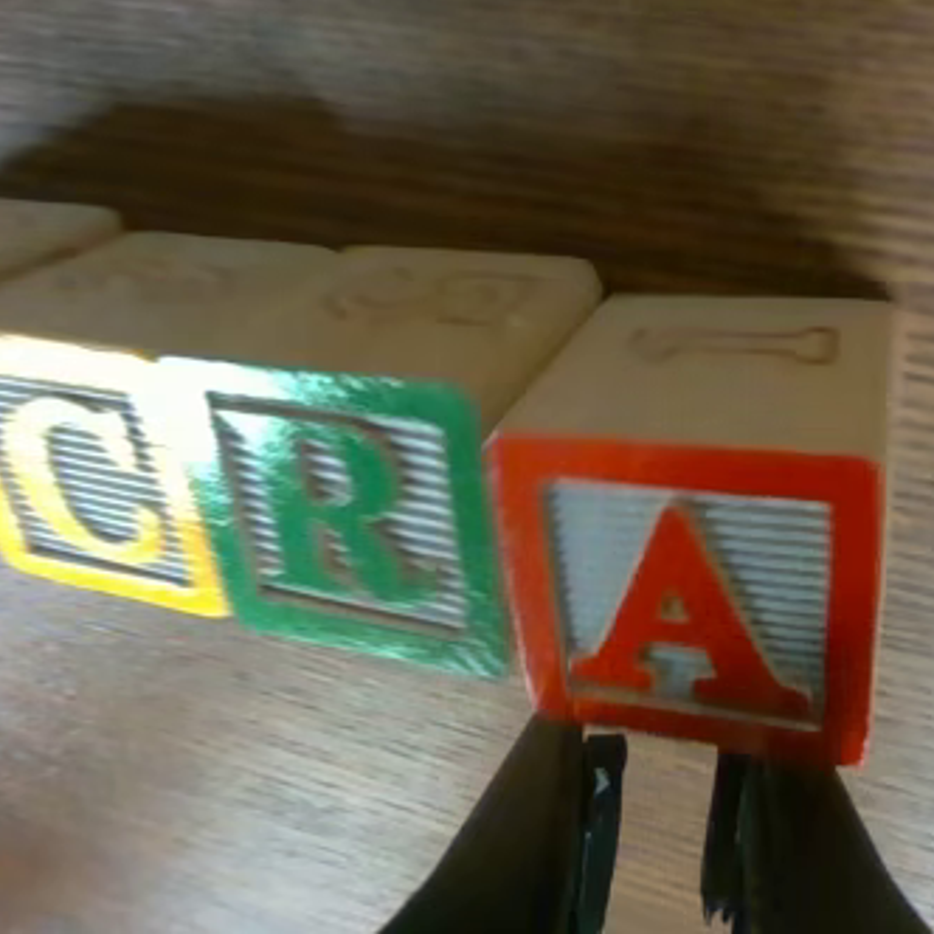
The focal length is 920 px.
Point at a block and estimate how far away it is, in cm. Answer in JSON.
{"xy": [687, 451], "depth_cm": 6.6}
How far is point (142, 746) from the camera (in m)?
0.170
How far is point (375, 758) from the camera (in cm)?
14.8
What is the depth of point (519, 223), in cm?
9.6
